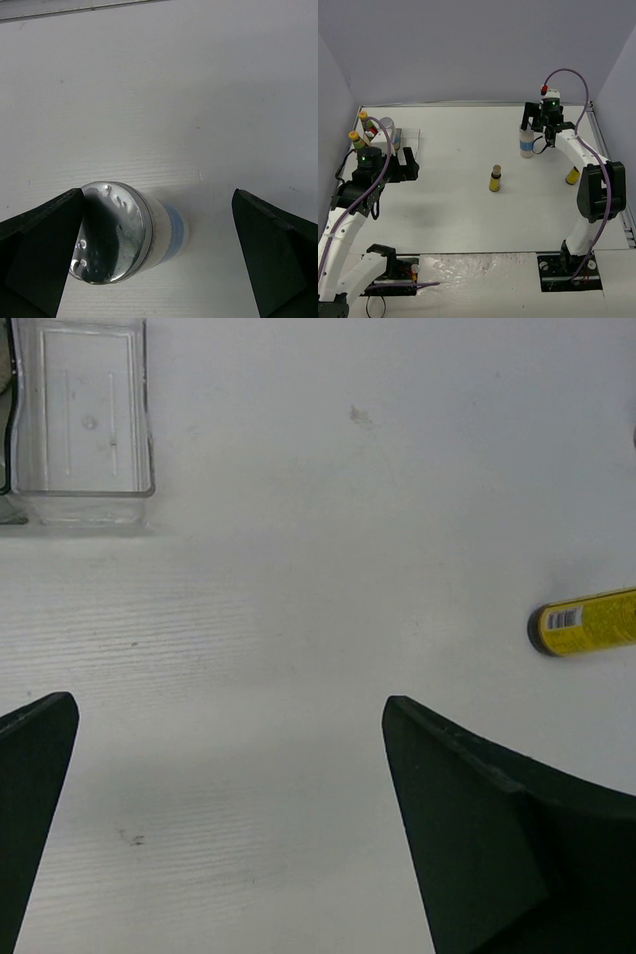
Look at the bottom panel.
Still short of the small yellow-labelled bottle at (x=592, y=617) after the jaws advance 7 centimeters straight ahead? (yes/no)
yes
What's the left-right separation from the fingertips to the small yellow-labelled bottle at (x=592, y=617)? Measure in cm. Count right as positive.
24.2
